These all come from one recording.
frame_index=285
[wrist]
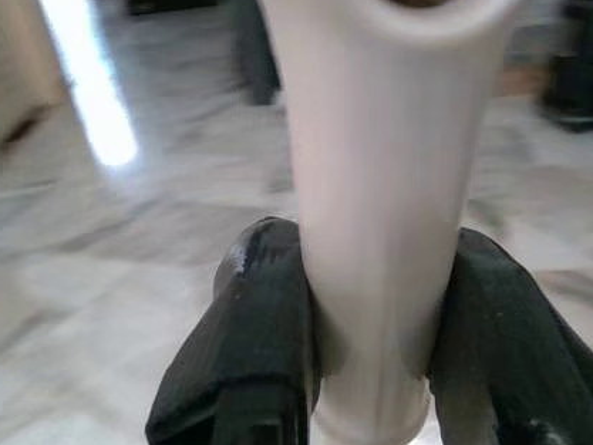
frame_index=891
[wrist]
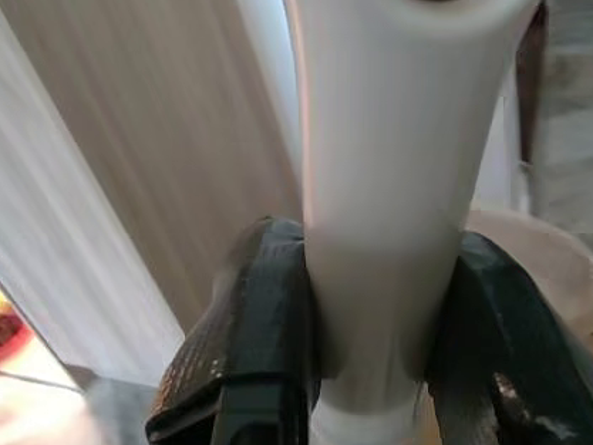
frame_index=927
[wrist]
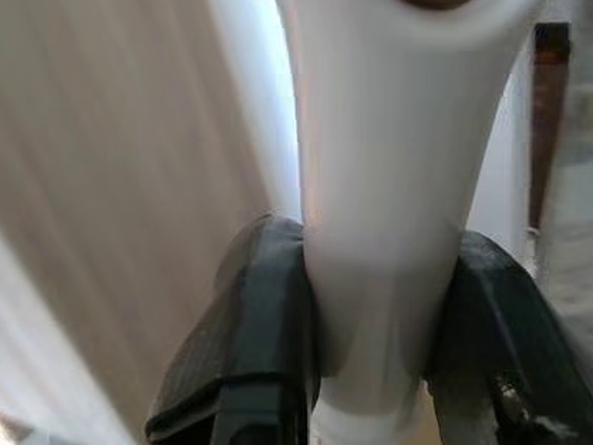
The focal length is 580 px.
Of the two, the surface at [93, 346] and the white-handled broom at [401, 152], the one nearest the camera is the white-handled broom at [401, 152].
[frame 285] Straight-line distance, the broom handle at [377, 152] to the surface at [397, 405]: 5.2 cm.
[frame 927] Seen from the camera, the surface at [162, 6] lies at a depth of 80.4 cm.
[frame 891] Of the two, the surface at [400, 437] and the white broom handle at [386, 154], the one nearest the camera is the white broom handle at [386, 154].
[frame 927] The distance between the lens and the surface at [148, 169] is 80.9 cm.
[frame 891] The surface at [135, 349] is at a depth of 102.7 cm.
